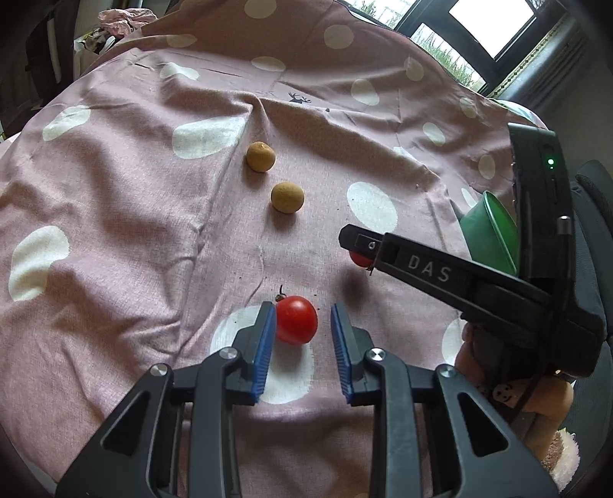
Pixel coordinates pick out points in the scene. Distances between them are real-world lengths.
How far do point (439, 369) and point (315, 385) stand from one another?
0.087 meters

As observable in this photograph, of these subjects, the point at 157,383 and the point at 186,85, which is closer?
the point at 157,383

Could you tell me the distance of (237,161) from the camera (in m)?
0.175

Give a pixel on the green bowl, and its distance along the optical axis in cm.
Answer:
(489, 235), 20.8 cm

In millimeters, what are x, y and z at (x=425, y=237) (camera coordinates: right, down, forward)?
(135, -15, 245)

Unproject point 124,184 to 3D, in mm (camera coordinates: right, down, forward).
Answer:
(-127, -46, 122)

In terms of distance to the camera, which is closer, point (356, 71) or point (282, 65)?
point (282, 65)

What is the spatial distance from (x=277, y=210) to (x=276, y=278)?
5.9 cm

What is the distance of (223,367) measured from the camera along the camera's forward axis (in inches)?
2.69

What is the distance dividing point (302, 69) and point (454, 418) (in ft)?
1.671

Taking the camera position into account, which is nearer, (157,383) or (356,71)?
(157,383)

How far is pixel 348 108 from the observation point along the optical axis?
34.7 cm

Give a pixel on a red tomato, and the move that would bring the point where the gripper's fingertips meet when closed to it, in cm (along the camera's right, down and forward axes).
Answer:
[296, 320], offset (-0.5, 0.0, -1.6)

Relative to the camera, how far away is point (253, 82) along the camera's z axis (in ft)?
0.919

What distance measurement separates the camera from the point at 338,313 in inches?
4.29

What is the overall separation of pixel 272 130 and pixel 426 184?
218 millimetres

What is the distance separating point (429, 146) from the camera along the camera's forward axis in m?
0.423

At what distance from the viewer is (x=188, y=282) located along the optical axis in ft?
0.358

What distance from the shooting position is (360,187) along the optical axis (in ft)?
0.824
